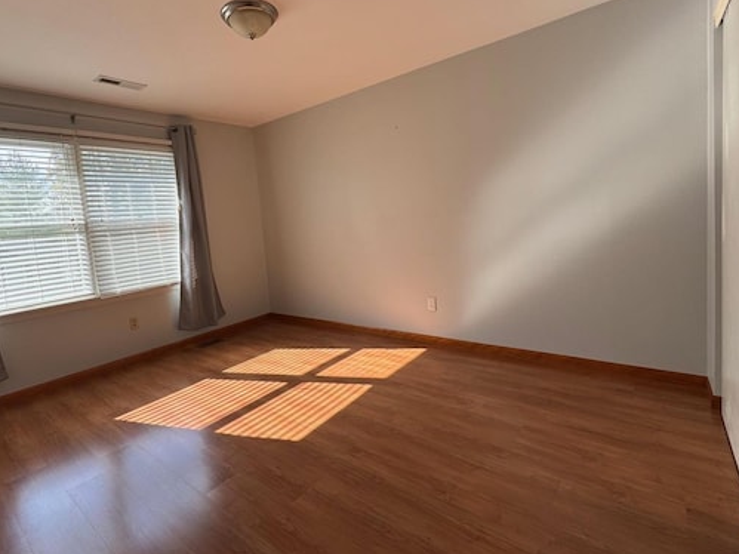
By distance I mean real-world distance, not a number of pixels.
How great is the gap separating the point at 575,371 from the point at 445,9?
2.52 meters

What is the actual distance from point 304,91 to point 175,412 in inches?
113

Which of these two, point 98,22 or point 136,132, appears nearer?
point 98,22

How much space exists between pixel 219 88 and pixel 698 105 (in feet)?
10.7

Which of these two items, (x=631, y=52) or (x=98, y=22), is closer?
(x=98, y=22)

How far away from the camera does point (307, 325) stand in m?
4.37

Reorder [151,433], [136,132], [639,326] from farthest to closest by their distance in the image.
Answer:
[136,132] → [639,326] → [151,433]

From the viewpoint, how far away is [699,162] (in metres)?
2.30

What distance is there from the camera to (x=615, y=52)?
7.95 feet

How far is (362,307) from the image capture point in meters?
3.93

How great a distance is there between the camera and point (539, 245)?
2.87 meters

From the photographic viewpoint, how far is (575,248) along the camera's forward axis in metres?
2.74

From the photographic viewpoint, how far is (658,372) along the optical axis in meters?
2.60

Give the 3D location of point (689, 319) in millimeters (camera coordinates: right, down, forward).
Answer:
(1855, 233, 2475)

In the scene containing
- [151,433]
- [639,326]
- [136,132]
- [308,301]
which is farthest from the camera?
[308,301]

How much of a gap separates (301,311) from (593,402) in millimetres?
2973

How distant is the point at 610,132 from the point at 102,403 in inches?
155

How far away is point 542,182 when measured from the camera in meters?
2.78

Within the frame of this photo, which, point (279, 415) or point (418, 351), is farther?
point (418, 351)

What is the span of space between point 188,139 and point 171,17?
1.88 m

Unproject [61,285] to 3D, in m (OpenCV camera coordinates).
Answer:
(-2.58, 0.07, 2.87)

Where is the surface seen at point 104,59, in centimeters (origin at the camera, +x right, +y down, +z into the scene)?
(-179, -146, 225)

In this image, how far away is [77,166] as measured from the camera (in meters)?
2.90
